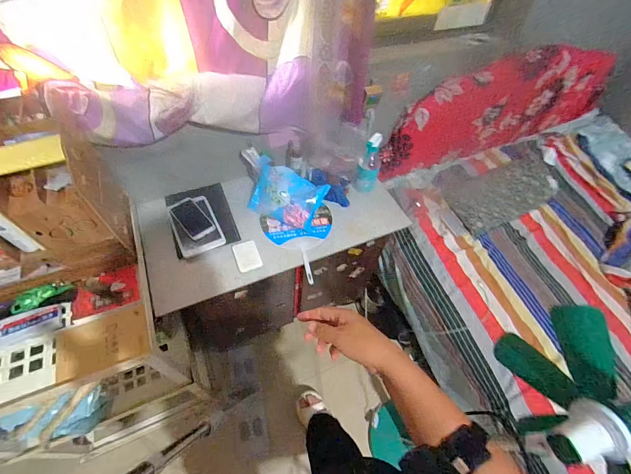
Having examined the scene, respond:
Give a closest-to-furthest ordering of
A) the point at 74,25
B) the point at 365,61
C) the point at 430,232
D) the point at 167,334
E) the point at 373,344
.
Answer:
the point at 373,344 < the point at 74,25 < the point at 365,61 < the point at 167,334 < the point at 430,232

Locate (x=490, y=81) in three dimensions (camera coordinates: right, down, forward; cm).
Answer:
(66.0, -58.4, 115.8)

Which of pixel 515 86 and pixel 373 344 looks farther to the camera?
pixel 515 86

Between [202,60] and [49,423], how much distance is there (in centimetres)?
106.5

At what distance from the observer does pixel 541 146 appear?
1594mm

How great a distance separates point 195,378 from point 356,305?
77.4cm

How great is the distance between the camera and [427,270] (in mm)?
1145

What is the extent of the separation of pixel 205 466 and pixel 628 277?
179.6 centimetres

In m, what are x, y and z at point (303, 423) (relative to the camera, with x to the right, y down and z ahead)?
(-0.047, 0.712, 1.175)

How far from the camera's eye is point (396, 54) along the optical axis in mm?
1078

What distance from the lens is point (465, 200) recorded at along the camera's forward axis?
127.3 centimetres

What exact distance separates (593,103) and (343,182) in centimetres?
154.5

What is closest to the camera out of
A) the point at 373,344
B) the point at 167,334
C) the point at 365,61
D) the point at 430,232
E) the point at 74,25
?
the point at 373,344

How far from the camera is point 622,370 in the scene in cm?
104.4

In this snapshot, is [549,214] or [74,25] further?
[549,214]

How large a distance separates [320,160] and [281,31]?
39.2cm

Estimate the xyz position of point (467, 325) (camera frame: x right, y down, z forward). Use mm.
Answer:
(529, 306, 1068)

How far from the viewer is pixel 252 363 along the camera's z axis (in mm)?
1350

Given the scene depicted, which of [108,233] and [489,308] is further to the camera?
[489,308]

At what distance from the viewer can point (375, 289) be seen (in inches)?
56.16

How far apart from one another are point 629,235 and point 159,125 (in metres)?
1.863

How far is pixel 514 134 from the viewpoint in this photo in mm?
1447

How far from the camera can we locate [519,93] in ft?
4.226
